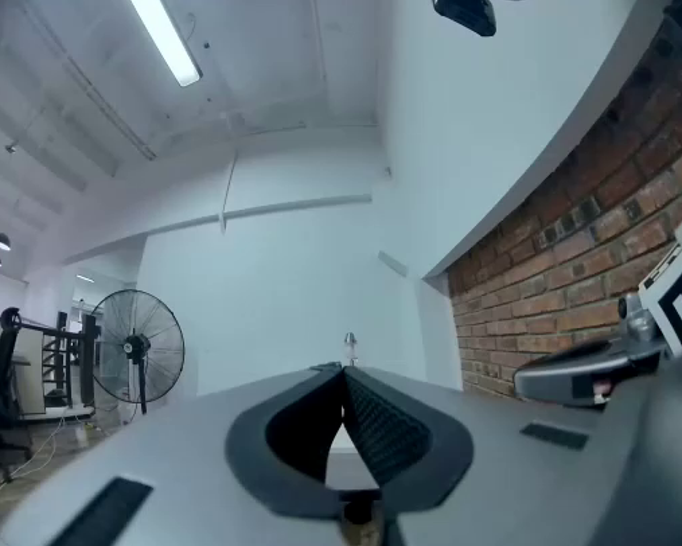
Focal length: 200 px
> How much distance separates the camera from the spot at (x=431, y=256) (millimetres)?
About 948 millimetres
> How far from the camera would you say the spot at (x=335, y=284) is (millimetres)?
About 1303 millimetres
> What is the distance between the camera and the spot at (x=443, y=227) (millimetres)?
About 786 millimetres
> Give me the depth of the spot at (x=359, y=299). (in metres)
About 1.263 metres
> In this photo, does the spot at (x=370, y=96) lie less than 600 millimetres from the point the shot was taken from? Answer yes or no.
No
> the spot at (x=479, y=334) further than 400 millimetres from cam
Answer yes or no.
Yes
